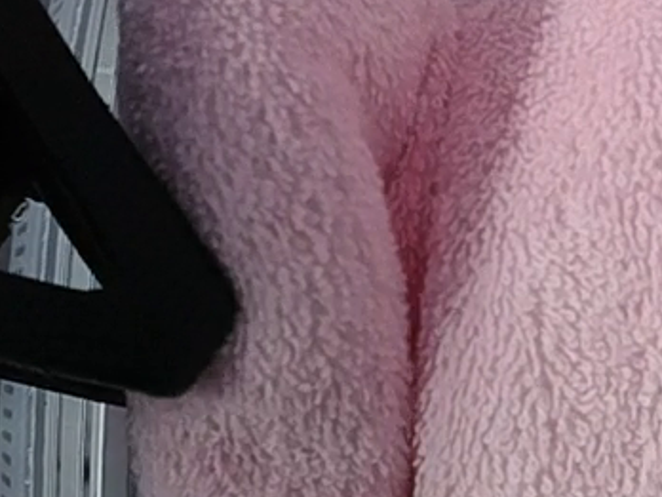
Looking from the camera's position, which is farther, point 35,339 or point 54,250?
point 54,250

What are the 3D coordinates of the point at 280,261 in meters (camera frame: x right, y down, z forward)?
(-0.006, 0.001, 0.072)

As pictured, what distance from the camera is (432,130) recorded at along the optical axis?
8.7 centimetres

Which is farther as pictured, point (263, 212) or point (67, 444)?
point (67, 444)

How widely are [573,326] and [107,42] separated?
23.1 cm

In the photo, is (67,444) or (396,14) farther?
(67,444)

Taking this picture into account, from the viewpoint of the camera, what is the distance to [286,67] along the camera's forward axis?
73 mm

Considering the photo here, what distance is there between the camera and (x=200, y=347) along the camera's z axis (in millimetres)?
72

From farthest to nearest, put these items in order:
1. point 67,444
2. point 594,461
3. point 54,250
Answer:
point 54,250, point 67,444, point 594,461

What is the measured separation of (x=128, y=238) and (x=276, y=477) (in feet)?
0.105

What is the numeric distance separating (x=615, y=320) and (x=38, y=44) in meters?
0.073

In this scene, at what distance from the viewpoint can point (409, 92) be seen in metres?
0.085

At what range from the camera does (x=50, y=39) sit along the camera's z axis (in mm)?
70

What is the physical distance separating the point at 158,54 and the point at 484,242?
4.6cm

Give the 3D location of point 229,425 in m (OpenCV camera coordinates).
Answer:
(-0.012, 0.020, 0.072)

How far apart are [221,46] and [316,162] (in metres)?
0.018

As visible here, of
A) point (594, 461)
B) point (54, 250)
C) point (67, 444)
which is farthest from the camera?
point (54, 250)

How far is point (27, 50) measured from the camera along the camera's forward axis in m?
0.069

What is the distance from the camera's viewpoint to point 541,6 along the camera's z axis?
3.32 inches

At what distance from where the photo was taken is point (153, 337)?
71 mm

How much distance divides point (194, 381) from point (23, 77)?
41 millimetres

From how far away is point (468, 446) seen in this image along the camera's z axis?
71 mm

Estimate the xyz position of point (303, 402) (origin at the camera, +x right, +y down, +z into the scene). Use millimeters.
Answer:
(-3, 17, 71)
